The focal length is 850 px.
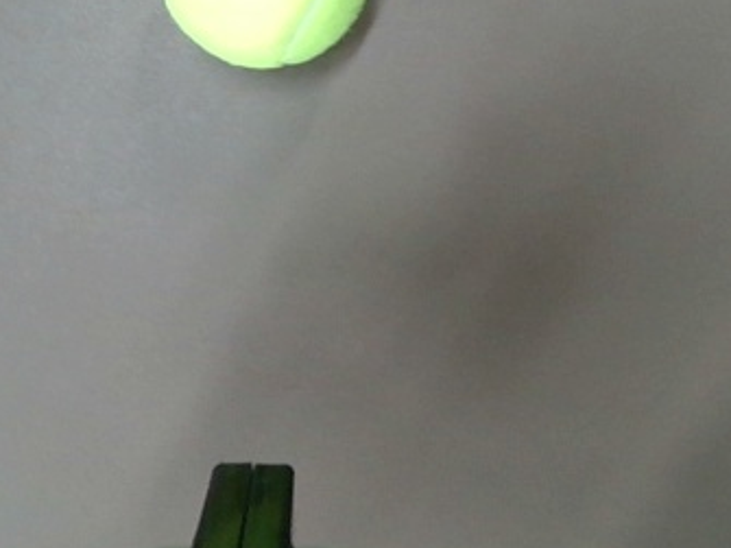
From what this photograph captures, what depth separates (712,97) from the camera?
28.5 centimetres

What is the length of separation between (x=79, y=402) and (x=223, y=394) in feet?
0.171

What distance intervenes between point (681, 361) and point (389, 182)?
0.403 feet

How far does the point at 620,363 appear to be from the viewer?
310 mm

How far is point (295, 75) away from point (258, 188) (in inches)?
1.59

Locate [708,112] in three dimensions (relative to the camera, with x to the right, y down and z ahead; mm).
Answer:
(114, -54, 287)

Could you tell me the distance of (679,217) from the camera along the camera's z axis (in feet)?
0.973

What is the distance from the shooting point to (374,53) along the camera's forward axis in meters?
0.274

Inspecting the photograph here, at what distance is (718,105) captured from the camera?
286 mm

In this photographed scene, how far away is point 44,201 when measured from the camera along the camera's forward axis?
0.925ft

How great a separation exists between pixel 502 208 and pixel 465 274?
0.085ft

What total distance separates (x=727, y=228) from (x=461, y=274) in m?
0.092

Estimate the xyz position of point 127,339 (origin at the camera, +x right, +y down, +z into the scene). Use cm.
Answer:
(-8.4, 2.3, 29.7)

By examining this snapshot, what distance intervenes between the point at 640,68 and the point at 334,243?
0.117 metres

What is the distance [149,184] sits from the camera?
0.282 metres

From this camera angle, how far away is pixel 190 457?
311 mm

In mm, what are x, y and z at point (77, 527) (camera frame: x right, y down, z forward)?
(-107, 94, 316)

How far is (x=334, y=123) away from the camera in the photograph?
280 mm
